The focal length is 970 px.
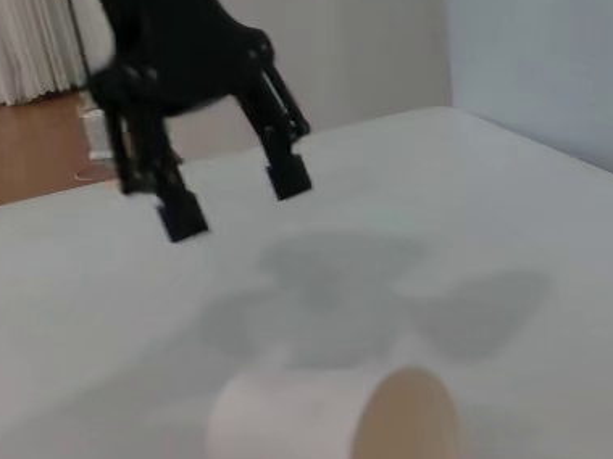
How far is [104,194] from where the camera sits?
79.4cm

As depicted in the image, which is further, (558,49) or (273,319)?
(558,49)

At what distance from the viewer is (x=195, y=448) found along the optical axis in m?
0.459

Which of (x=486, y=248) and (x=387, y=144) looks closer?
(x=486, y=248)

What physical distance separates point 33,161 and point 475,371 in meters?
2.701

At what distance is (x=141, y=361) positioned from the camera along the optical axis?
541 millimetres

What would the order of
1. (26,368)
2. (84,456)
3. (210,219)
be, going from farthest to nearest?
(210,219)
(26,368)
(84,456)

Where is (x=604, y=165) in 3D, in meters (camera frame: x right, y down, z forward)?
(0.225, -0.049, 0.728)

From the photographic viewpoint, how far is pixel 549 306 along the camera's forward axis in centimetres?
54.3

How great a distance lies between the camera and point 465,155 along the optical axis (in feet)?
2.593

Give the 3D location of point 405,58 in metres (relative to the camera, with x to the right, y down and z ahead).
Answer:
(0.115, -0.199, 1.133)

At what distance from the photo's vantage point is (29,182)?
9.325ft

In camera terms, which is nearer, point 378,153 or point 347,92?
point 378,153

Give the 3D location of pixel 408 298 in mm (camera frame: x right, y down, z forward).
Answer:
(60, 41, 571)

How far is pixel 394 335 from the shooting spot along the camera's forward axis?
532 mm

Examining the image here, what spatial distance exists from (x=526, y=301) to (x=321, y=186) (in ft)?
0.811

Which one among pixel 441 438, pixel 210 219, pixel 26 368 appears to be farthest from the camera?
pixel 210 219

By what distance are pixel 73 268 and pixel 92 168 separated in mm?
2300

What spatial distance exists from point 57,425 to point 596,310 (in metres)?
0.291

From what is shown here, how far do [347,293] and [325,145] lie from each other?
28.8 cm

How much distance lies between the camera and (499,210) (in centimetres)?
67.7

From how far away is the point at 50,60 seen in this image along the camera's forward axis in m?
3.686

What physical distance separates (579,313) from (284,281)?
184 millimetres
